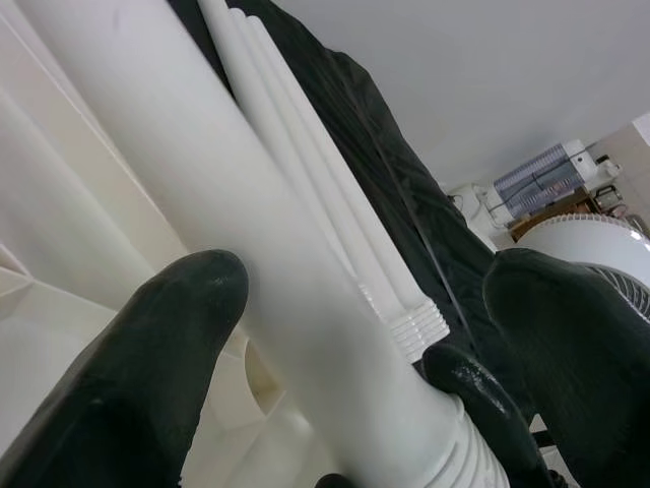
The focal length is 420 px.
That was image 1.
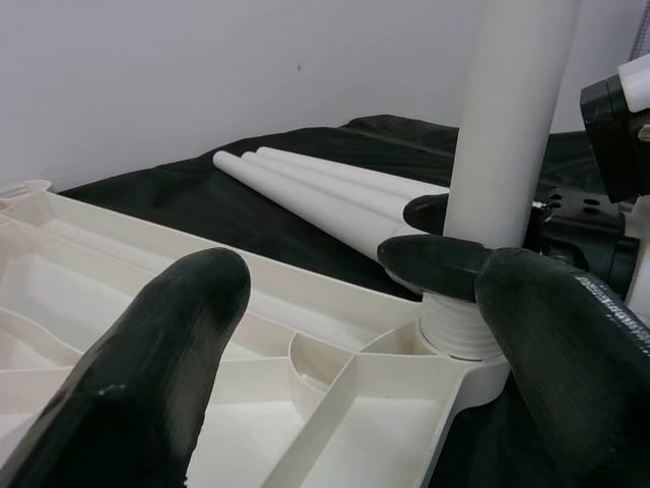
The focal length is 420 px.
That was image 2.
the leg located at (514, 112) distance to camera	15.5 centimetres
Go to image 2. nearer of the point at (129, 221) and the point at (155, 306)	The point at (155, 306)
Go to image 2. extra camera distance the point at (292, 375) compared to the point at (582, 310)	14.4 centimetres
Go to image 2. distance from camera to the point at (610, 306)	6.6 centimetres
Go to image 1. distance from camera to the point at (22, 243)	18.1 centimetres
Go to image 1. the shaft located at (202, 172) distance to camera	10.4 centimetres
